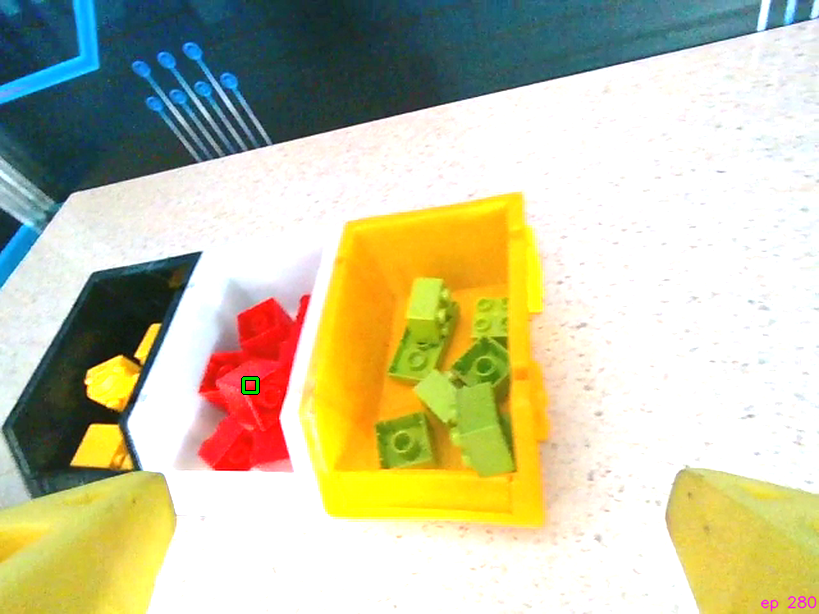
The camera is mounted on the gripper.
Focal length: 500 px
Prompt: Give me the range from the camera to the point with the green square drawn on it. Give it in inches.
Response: 11.9

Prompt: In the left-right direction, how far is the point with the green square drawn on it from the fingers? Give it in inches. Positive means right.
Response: -3.9

